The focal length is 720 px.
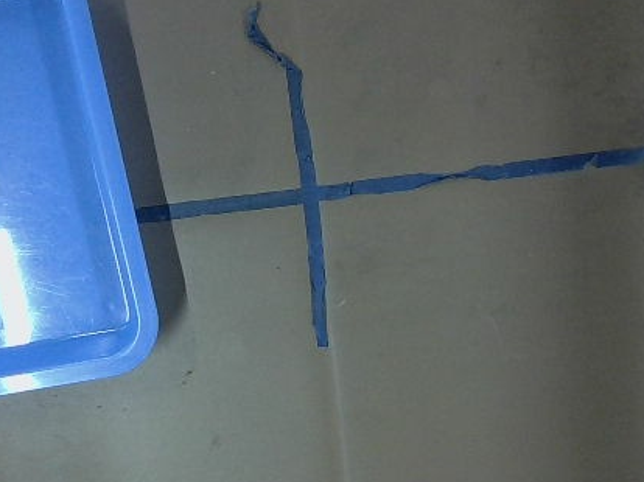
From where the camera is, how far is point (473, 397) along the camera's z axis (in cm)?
48.9

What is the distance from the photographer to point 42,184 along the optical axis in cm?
45.9

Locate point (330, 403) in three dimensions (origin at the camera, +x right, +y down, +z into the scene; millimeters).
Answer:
(6, 111, 487)

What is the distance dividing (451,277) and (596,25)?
0.177 meters

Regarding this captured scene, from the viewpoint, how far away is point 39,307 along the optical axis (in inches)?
18.53

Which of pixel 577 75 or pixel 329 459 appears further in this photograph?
pixel 329 459

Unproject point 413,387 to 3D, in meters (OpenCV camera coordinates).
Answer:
(0.062, 0.100, 0.487)

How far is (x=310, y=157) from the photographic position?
46.2 cm

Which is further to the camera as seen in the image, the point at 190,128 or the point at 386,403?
the point at 386,403

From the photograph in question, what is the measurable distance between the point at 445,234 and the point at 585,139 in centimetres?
10.4

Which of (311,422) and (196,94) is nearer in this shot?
(196,94)

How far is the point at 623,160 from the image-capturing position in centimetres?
46.8

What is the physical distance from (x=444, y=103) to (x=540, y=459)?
25.2cm

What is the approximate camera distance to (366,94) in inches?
17.99

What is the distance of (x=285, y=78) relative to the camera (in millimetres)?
454

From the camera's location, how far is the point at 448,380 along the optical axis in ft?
1.596

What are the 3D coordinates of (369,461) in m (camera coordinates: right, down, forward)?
(0.033, 0.153, 0.494)

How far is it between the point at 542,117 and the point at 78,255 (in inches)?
12.19

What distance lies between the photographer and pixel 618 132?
465mm

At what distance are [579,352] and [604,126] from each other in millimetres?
148

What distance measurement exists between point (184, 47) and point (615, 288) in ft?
1.041
